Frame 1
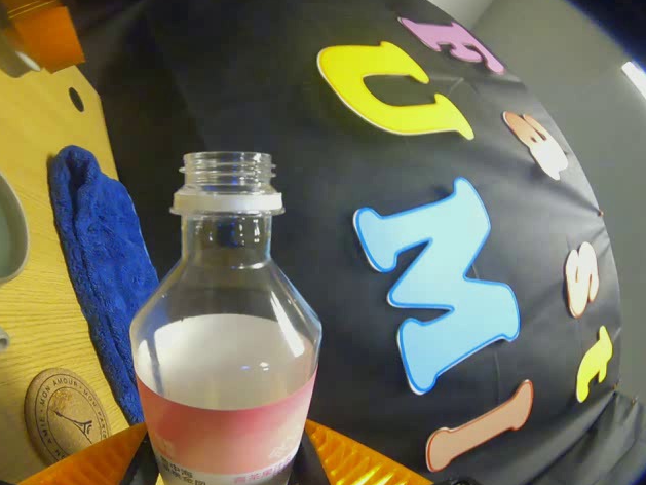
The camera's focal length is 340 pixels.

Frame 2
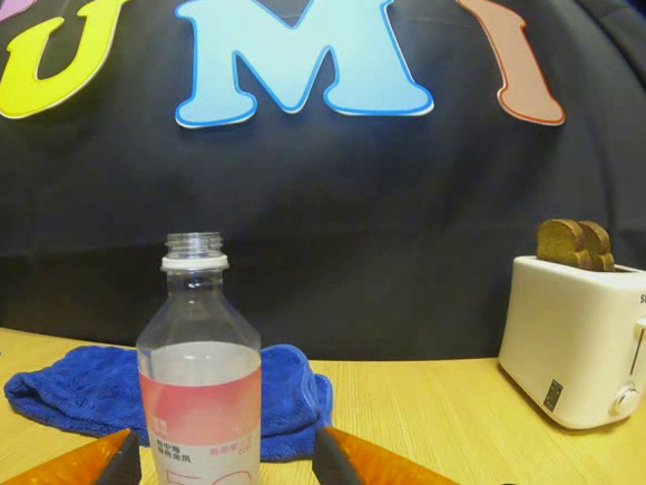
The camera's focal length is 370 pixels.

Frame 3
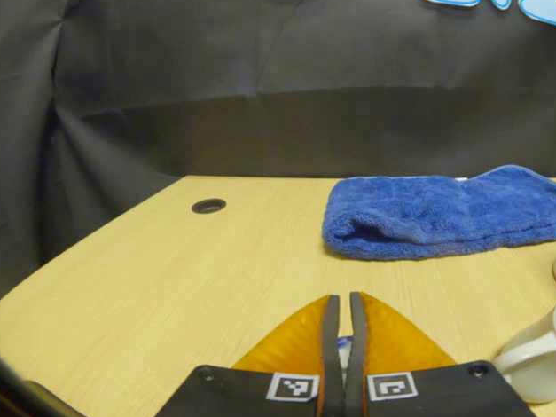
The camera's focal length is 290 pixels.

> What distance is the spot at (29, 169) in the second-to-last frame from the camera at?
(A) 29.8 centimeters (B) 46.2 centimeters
B
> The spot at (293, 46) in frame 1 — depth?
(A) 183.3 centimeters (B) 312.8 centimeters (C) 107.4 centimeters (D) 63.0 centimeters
D
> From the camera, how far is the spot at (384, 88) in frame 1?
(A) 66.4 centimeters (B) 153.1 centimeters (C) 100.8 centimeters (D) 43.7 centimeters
A
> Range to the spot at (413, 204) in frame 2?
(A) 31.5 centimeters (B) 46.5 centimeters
B
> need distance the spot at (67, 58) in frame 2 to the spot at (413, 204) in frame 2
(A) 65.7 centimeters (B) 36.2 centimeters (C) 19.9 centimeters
A
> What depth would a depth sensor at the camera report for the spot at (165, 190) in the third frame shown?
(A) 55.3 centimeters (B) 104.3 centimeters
A
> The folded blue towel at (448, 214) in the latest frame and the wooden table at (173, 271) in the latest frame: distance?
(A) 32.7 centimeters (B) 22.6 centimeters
A
